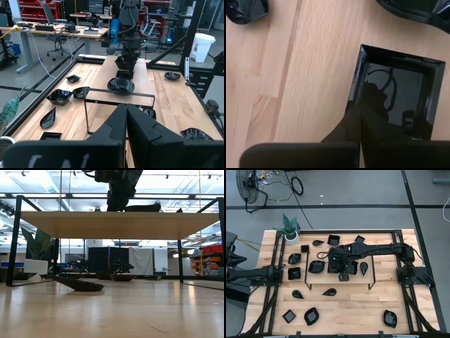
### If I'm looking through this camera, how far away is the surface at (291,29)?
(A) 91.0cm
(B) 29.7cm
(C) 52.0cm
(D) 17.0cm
(B) 29.7cm

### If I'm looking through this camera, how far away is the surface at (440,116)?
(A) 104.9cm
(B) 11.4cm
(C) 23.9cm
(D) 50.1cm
(B) 11.4cm

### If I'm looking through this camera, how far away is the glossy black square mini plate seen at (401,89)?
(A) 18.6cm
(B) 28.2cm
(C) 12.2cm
(C) 12.2cm

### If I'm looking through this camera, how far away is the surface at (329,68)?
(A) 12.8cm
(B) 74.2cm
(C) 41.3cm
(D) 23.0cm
(A) 12.8cm

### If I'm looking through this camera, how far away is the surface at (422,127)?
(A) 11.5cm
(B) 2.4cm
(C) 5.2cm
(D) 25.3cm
(A) 11.5cm

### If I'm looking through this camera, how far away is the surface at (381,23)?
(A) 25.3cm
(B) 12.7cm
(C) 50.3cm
(B) 12.7cm

